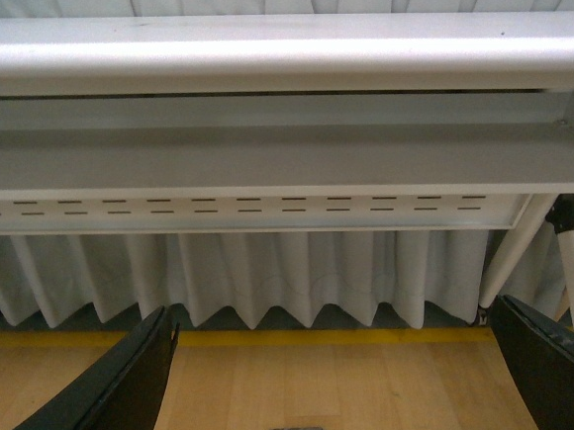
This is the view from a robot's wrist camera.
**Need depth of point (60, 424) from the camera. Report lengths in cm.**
Approx. 6.2 cm.

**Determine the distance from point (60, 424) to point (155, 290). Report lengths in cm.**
Approx. 89.1 cm.

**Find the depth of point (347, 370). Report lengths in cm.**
Approx. 81.5 cm.

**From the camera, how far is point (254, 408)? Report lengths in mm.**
Approx. 754 mm.

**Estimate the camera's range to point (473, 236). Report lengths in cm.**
Approx. 82.5 cm.

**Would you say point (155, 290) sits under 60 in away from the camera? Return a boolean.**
True

